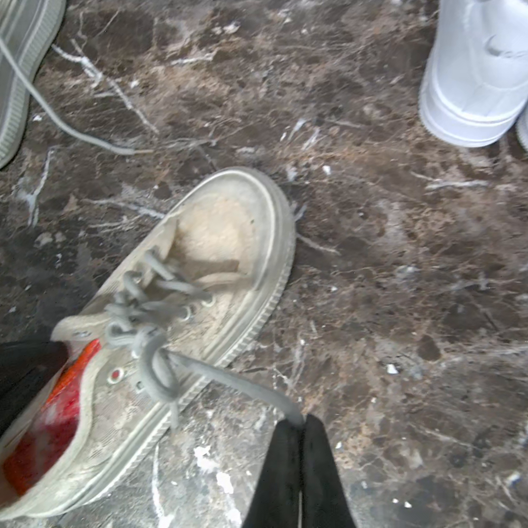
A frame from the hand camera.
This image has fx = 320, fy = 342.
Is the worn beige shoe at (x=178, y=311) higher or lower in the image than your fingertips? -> higher
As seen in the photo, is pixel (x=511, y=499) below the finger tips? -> yes
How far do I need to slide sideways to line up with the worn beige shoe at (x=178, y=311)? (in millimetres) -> left: 73
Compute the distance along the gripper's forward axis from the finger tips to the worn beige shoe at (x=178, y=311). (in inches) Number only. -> 3.8
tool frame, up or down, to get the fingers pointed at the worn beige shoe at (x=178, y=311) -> down
